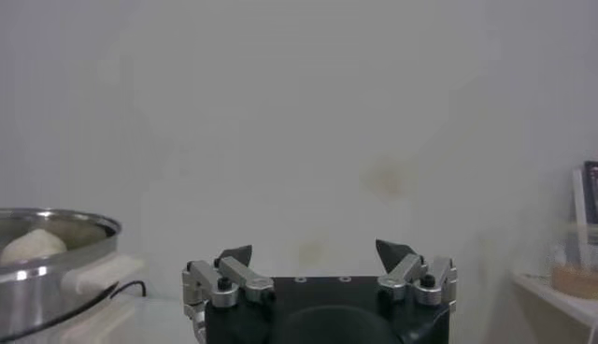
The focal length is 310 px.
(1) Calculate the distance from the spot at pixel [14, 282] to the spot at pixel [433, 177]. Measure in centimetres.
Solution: approx. 63.9cm
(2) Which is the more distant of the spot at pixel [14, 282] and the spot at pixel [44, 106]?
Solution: the spot at pixel [44, 106]
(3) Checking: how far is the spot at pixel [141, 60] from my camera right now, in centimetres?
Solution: approx. 66.9cm
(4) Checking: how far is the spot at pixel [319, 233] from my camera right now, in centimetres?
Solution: approx. 64.9cm
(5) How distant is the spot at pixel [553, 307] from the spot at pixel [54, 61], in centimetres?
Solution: approx. 119.6cm
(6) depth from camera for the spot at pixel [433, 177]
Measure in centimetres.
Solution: approx. 62.3cm
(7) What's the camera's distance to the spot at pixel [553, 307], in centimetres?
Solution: approx. 61.4cm
